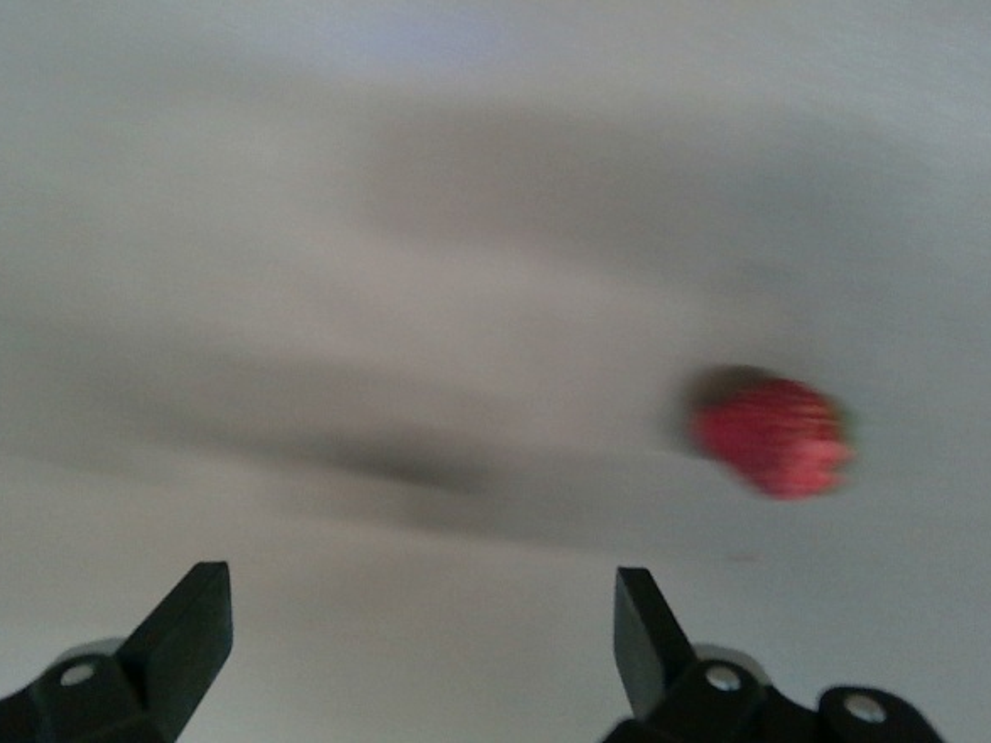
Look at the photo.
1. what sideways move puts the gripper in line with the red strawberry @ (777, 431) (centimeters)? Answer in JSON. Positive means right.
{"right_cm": 9}
